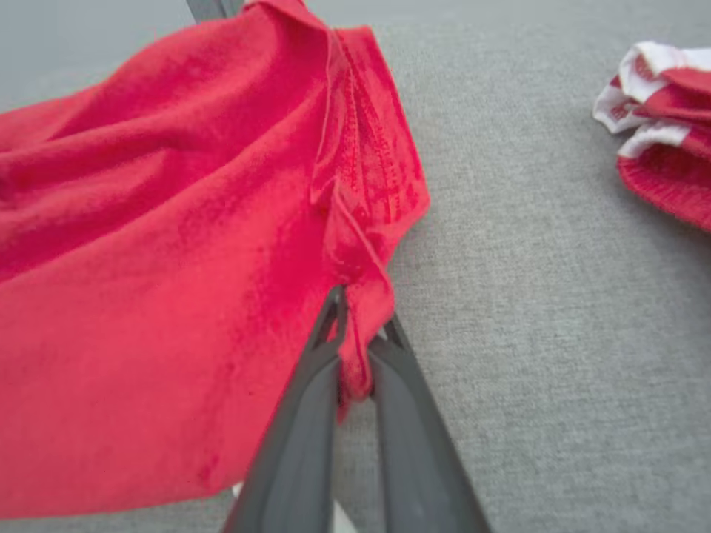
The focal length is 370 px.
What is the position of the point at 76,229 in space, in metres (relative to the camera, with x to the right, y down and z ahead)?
(-0.108, -0.014, 0.136)

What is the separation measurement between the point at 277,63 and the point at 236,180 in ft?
0.16

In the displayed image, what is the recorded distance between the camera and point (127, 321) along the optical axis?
12.2 cm

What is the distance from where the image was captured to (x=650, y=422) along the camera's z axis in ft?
0.36

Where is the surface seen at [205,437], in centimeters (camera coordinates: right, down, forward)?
(-4.5, 5.1, 10.8)

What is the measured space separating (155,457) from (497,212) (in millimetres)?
145

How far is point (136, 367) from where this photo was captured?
0.12 metres

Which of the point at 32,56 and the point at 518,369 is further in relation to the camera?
the point at 32,56

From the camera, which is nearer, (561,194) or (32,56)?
(561,194)

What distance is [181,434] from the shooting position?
0.354ft

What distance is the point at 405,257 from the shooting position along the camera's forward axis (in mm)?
139

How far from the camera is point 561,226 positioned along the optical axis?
0.464ft

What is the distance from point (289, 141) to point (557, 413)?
128 millimetres

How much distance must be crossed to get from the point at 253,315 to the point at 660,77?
16.8 centimetres

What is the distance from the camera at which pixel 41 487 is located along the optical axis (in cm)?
10.4

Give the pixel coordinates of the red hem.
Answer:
(366,296)

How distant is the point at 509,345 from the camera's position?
0.399 feet

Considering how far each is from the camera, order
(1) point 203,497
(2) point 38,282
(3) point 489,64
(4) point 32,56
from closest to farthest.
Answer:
(1) point 203,497, (2) point 38,282, (3) point 489,64, (4) point 32,56
